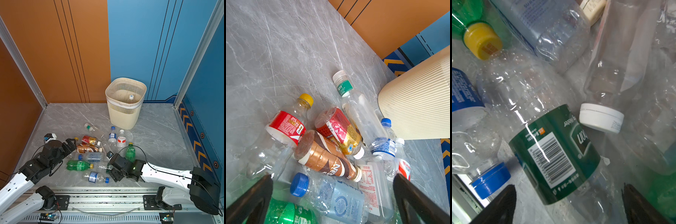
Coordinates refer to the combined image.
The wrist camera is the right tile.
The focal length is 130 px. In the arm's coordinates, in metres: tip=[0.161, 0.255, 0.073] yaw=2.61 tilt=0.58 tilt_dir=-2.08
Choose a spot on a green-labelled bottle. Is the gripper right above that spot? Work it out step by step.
Green-labelled bottle: at (554, 152)
Where the gripper would land: (568, 191)
Gap right in the image ≈ -0.010 m
Gap up in the image ≈ 0.025 m
Image right, in the arm's axes = (cos(yaw), sin(yaw)) = (cos(2.61), sin(2.61)) = (-0.862, 0.507)
Image up, in the arm's axes = (-sin(yaw), cos(yaw)) = (-0.507, -0.862)
Move = gap right × image right + gap up × image up = -0.010 × (-0.862, 0.507) + 0.025 × (-0.507, -0.862) = (-0.004, -0.027) m
Goal = tip + move = (0.161, 0.255) + (-0.004, -0.027) = (0.157, 0.228) m
Length of the move = √((-0.004)² + (-0.027)²) = 0.027 m
Lined up (within 0.02 m)? 0.027 ≥ 0.02, so no
